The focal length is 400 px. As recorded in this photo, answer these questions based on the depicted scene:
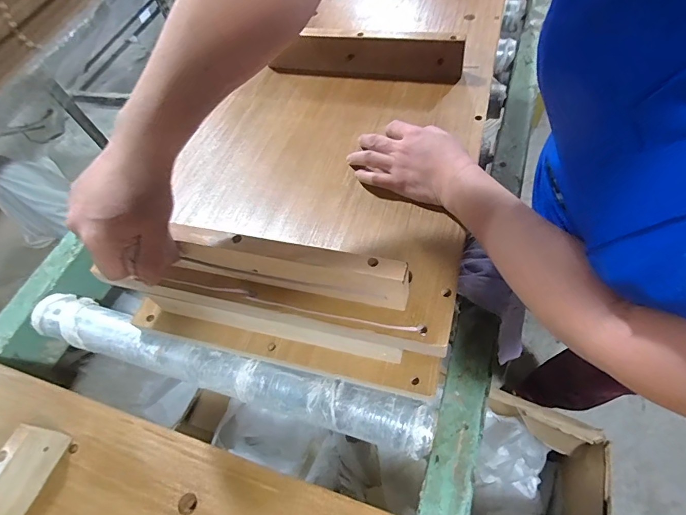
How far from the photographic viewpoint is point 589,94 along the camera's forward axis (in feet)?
0.753

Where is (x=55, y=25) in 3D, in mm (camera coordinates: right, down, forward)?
(-761, -617, 1099)

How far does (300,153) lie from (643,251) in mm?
411

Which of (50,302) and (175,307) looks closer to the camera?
(175,307)

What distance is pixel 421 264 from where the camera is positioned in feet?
1.302

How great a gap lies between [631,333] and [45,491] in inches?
22.17

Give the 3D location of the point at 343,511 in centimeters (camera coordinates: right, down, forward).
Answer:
(0.2, 24.6, 38.4)

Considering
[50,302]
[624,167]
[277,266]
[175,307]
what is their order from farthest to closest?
[50,302]
[175,307]
[277,266]
[624,167]

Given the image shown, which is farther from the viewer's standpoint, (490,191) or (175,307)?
(175,307)

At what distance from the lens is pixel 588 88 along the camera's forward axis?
0.752 feet

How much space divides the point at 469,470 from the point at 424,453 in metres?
0.050

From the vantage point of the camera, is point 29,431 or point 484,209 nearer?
point 484,209

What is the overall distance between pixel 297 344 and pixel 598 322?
318 millimetres

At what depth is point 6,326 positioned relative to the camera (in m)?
0.599

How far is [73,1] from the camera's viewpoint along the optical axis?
1.128 meters

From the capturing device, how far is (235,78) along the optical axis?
1.048 feet

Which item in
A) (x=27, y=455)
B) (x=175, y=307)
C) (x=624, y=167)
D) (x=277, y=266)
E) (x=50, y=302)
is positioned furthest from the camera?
(x=50, y=302)

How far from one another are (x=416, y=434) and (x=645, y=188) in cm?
33.8

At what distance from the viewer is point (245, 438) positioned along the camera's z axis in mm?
876

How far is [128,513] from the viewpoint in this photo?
0.411 meters

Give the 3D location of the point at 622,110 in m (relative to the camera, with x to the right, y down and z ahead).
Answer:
(0.153, -0.080, 0.208)

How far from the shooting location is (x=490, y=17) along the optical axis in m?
0.647

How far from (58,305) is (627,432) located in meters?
1.312
